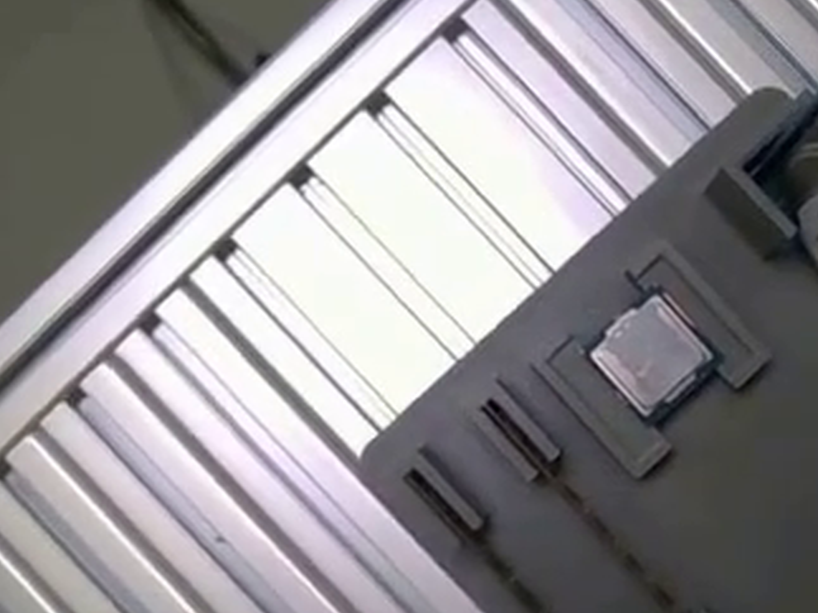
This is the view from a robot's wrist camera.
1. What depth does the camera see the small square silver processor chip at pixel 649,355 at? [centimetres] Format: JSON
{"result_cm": 35.1}
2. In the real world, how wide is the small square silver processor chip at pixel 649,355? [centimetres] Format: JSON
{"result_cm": 3.3}
